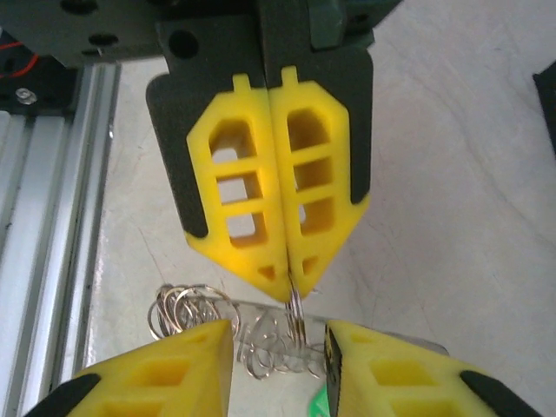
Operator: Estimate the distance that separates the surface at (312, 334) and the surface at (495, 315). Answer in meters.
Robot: Approximately 0.162 meters.
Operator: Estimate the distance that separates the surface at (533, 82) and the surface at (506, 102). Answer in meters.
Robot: Approximately 0.064 meters.
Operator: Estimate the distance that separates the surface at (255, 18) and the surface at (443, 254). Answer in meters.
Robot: Approximately 0.287 meters.
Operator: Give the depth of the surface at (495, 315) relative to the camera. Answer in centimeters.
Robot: 28.6 centimeters or so.
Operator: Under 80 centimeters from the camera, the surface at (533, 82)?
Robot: Yep.
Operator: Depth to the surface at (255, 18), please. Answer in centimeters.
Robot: Estimated at 7.3 centimeters.
